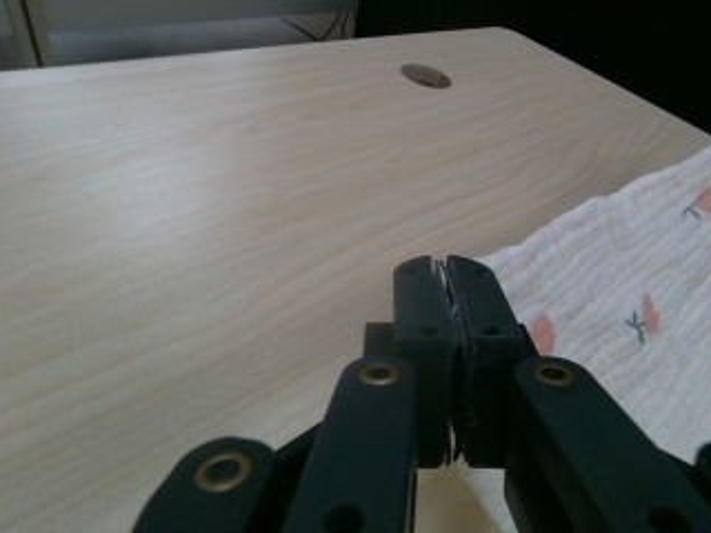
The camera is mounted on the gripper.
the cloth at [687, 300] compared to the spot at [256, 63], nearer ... cloth at [687, 300]
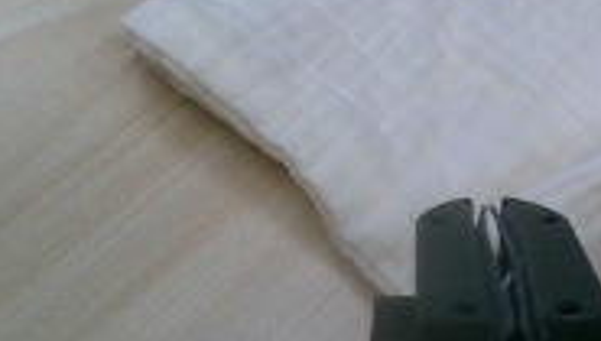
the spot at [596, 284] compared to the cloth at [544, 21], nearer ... spot at [596, 284]
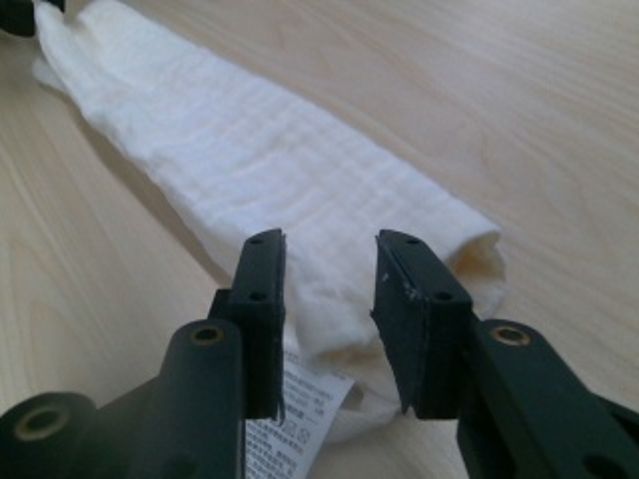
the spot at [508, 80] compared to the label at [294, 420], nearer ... label at [294, 420]
